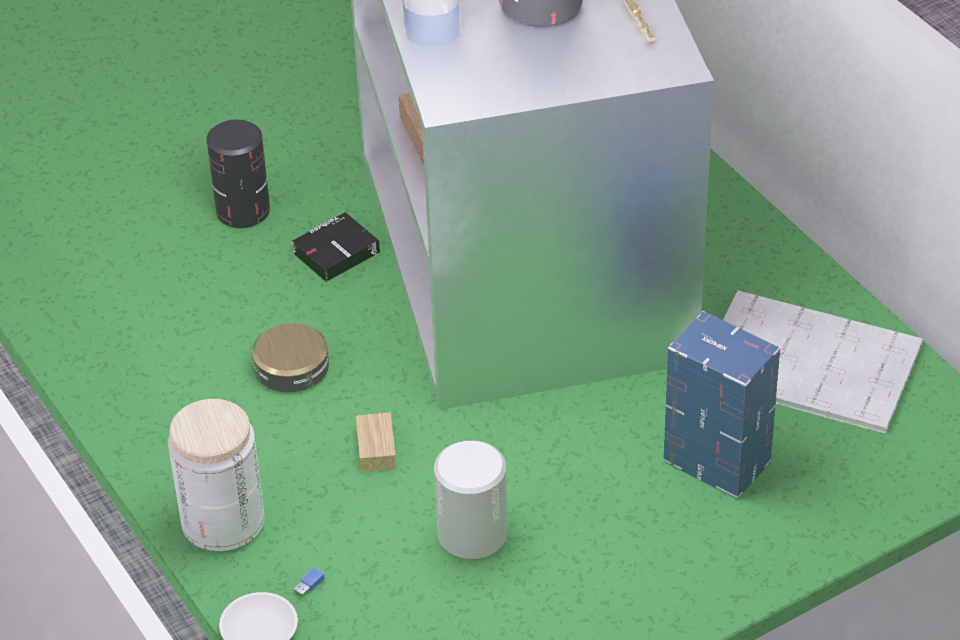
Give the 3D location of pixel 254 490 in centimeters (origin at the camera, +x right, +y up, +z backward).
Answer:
(-23.5, -17.8, -254.1)

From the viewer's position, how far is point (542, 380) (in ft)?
8.93

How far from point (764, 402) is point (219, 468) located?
22.47 inches

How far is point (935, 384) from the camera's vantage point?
2.73m

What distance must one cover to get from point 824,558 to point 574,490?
0.909 ft

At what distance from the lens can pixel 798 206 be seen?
3.00 m

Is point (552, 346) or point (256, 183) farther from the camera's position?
point (256, 183)

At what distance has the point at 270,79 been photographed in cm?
315.1

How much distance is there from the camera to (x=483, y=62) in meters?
2.51

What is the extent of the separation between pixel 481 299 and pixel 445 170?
191 mm

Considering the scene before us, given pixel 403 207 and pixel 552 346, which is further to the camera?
pixel 403 207

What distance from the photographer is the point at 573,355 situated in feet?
8.87

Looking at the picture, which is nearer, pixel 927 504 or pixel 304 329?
pixel 927 504

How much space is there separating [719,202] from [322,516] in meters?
0.68

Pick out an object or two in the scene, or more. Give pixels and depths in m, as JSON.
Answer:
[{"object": "book", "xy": [830, 360], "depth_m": 2.743}, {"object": "box", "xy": [335, 246], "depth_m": 2.884}]

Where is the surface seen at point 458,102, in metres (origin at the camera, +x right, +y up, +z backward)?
(-0.022, 0.220, -2.463)

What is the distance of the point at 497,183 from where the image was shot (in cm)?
250.7

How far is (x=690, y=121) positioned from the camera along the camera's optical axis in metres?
2.51
